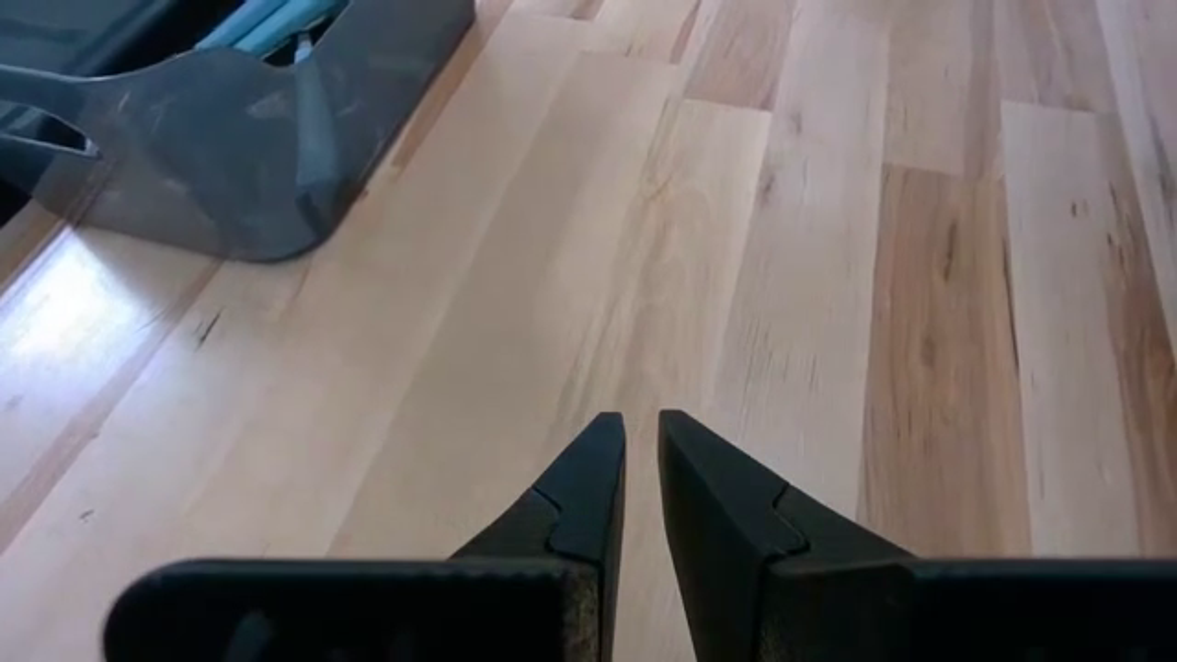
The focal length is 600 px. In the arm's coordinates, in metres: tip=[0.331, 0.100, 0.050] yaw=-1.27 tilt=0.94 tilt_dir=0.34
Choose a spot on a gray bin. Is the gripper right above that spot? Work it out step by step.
Gray bin: at (258, 149)
Spot straight below the gripper: (643, 533)
Error right in the image ≈ -0.112 m
Error up in the image ≈ 0.100 m
Image right, in the arm's axes = (cos(yaw), sin(yaw)) = (cos(-1.27), sin(-1.27)) = (0.296, -0.955)
Image up, in the arm's axes = (-sin(yaw), cos(yaw)) = (0.955, 0.296)
Move = error right × image right + error up × image up = -0.112 × (0.296, -0.955) + 0.100 × (0.955, 0.296) = (0.062, 0.137) m
Goal = tip + move = (0.331, 0.100) + (0.062, 0.137) = (0.393, 0.237) m
Distance to move = √(0.062² + 0.137²) = 0.150 m
Lined up (within 0.02 m)? 0.150 ≥ 0.02, so no
